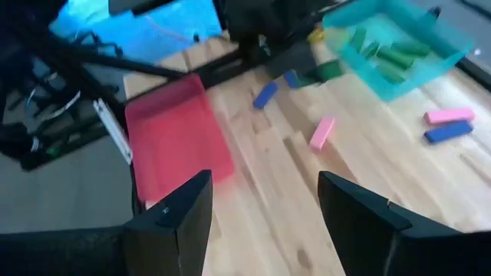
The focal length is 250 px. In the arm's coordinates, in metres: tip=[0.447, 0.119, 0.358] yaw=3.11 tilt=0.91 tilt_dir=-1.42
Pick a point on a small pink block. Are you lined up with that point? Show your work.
Small pink block: pixel (326, 123)
Going straight down, the gripper lands at: (306, 256)
Offset right in the image ≈ 0.070 m
Offset up in the image ≈ 0.251 m
Image right, in the arm's axes = (cos(yaw), sin(yaw)) = (cos(3.11), sin(3.11)) = (-1.000, 0.032)
Image up, in the arm's axes = (-sin(yaw), cos(yaw)) = (-0.032, -1.000)
Move = offset right × image right + offset up × image up = 0.070 × (-1.000, 0.032) + 0.251 × (-0.032, -1.000) = (-0.078, -0.249) m
Goal = tip + move = (0.447, 0.119) + (-0.078, -0.249) = (0.369, -0.130) m
Length of the move = √((-0.078)² + (-0.249)²) = 0.261 m
Lined up (within 0.02 m)? 0.261 ≥ 0.02, so no
